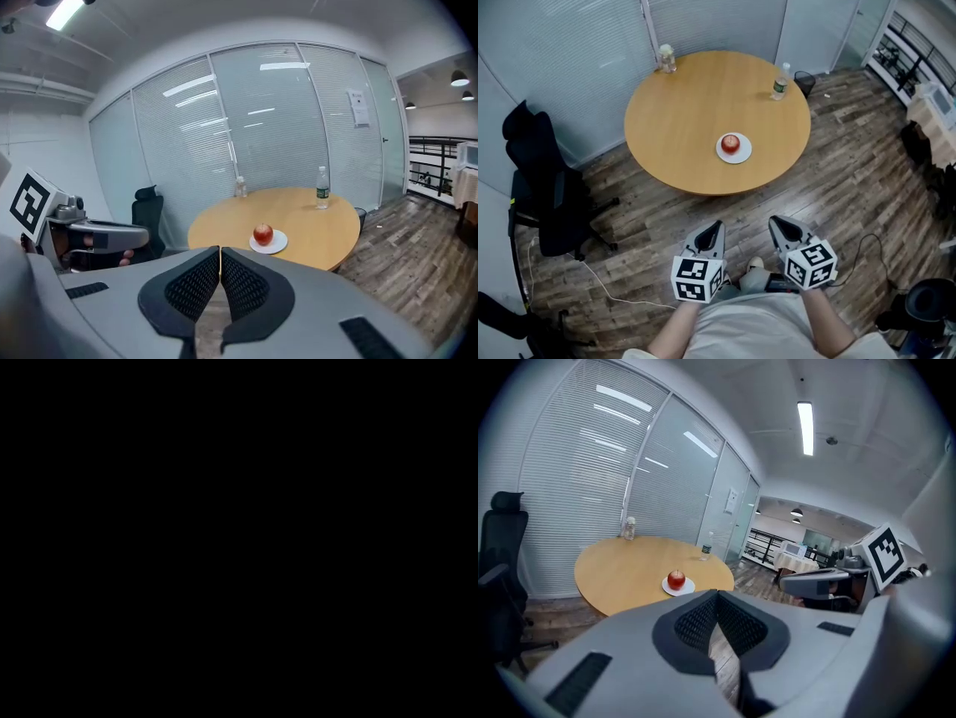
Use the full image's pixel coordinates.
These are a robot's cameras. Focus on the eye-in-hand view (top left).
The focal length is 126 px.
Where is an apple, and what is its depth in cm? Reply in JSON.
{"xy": [264, 234], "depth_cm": 42.3}
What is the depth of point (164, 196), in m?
1.45
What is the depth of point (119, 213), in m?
1.62
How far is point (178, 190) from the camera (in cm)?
140.6
